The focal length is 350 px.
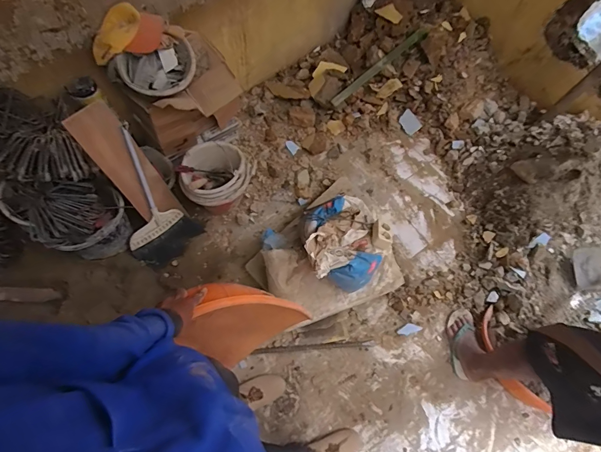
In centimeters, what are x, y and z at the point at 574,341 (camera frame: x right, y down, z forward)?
(72.4, 30.6, 93.1)

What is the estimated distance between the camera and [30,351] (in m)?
0.331

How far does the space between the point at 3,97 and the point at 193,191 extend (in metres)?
0.694

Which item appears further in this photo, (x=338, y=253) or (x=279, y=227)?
(x=279, y=227)

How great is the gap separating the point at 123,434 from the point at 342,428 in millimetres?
1249

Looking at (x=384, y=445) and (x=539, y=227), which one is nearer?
(x=384, y=445)

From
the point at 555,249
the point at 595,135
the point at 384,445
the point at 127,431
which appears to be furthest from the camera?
the point at 555,249

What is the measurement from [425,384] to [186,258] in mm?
1123

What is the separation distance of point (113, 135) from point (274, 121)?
2.764 ft

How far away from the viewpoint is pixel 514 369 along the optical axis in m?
1.102

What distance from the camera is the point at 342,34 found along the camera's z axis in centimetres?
196.6

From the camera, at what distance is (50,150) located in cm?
119.6

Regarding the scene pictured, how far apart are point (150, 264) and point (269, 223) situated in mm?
547

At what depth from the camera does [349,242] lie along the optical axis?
122.6 centimetres

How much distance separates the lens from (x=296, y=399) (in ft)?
4.466

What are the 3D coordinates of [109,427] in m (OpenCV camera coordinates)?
(-0.144, 0.151, 0.265)

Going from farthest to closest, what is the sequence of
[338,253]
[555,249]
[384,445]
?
1. [555,249]
2. [384,445]
3. [338,253]

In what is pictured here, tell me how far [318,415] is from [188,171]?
1093mm

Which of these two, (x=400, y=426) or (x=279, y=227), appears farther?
(x=279, y=227)

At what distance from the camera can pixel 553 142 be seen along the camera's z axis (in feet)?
5.183

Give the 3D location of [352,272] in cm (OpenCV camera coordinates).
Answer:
(16.7, 15.0, 112.8)

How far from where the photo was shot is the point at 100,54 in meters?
1.204

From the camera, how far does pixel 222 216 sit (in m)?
1.639
